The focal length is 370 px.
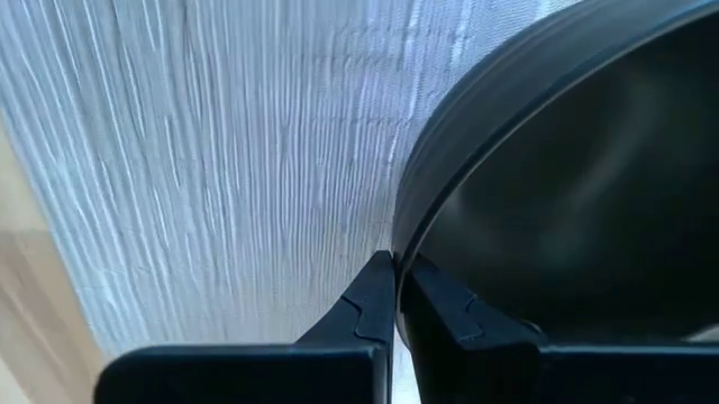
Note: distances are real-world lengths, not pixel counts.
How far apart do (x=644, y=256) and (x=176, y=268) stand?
0.188m

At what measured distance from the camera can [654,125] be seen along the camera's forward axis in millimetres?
118

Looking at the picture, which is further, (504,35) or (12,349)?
(12,349)

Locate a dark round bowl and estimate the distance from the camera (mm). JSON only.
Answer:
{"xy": [562, 202], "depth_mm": 133}

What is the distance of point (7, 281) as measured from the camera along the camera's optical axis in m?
0.146

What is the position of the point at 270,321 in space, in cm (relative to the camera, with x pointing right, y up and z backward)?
(-5.1, -6.2, -19.1)

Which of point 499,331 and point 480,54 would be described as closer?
point 499,331

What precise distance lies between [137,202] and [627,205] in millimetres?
183

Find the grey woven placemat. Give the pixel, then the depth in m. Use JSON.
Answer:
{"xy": [226, 168], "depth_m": 0.140}

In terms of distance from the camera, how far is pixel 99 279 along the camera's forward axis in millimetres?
155

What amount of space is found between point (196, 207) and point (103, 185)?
3.2 cm

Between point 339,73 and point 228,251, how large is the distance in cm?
9.1

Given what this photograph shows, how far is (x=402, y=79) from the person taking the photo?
0.135 m

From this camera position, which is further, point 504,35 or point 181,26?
point 504,35

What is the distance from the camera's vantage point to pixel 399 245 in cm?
9.4

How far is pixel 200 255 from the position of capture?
0.159 meters

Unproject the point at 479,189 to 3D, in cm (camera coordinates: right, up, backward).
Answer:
(3.9, 0.5, -12.6)

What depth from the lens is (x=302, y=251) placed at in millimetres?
170

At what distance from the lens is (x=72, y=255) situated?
14.6 cm
